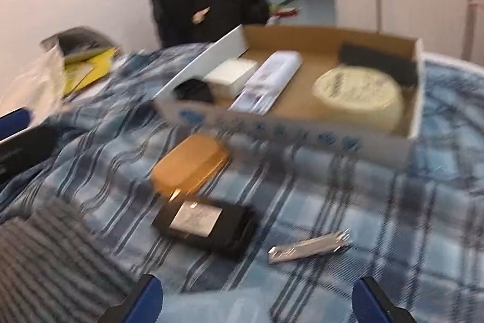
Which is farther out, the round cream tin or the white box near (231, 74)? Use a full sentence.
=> Between the round cream tin and the white box near (231, 74), the one lying at greater depth is the white box.
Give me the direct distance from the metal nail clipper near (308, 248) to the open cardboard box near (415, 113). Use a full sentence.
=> In the real scene, the metal nail clipper and the open cardboard box near (415, 113) are separated by 4.9 inches, point to point.
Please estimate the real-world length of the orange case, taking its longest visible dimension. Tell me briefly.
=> The length of the orange case is about 2.6 inches.
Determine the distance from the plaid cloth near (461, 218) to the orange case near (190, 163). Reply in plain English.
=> Straight-line distance, the plaid cloth to the orange case: 8.0 inches.
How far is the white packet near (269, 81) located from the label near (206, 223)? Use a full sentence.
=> From the white packet to the label it is 6.6 inches.
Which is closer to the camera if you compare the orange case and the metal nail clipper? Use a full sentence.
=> Weighing the orange case against the metal nail clipper for camera distance, the nearer is the metal nail clipper.
